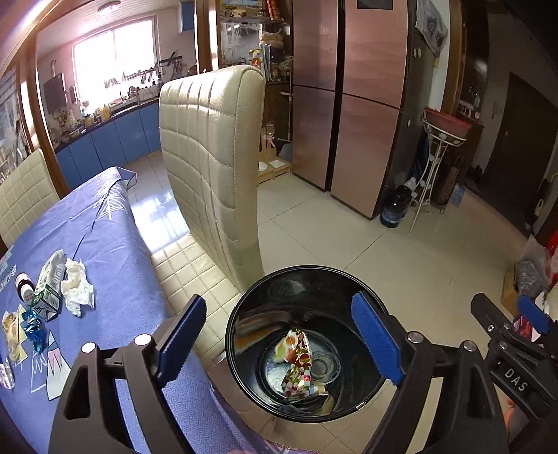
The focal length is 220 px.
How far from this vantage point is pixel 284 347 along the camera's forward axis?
418mm

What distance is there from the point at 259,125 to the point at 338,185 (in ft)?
4.441

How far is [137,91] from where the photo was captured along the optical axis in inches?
82.96

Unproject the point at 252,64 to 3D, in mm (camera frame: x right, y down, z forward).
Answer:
(-228, -1481, 1384)

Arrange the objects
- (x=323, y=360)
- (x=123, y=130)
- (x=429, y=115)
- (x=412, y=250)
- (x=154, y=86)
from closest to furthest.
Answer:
1. (x=323, y=360)
2. (x=429, y=115)
3. (x=412, y=250)
4. (x=123, y=130)
5. (x=154, y=86)

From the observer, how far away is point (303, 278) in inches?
12.78

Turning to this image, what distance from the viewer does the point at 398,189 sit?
53.32 inches

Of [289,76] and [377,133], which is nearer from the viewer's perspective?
[377,133]

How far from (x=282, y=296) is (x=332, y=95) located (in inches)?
50.86

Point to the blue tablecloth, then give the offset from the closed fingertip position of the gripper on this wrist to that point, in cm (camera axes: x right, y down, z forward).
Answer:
(105,244), offset (-27.7, -2.4, 12.9)

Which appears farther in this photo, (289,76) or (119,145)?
(119,145)

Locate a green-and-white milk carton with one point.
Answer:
[47,293]

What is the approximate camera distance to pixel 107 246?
0.256 meters

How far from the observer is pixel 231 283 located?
579 mm

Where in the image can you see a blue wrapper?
(33, 328)

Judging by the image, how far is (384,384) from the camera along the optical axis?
69.0 centimetres

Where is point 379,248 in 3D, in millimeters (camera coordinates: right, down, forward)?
(637, 68, 1249)

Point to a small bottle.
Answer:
(24, 286)

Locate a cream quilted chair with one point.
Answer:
[209, 174]

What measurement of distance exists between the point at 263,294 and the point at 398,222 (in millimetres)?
1370

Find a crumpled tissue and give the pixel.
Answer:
(75, 286)

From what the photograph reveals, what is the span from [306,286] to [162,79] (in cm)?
366.0

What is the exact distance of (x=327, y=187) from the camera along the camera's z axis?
160.6 cm
